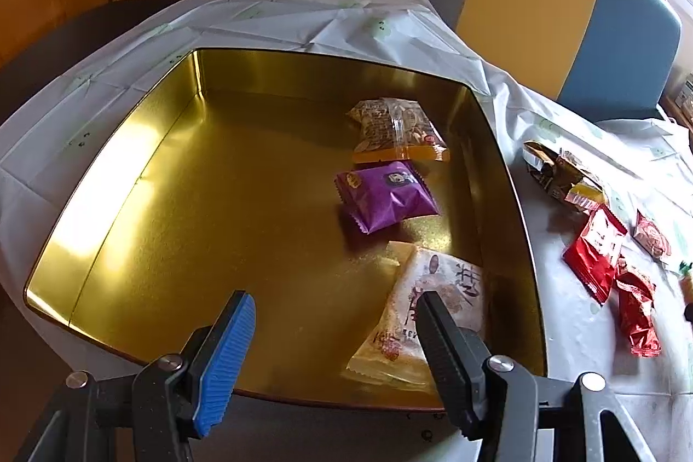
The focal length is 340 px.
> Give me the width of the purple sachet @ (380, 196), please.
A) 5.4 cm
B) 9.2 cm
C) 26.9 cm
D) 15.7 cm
A
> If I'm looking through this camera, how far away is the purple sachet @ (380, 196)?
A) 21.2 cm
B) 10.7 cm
A
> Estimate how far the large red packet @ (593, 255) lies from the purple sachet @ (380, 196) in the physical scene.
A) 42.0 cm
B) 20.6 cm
B
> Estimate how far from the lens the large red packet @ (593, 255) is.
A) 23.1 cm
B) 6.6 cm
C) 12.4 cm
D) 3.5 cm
A
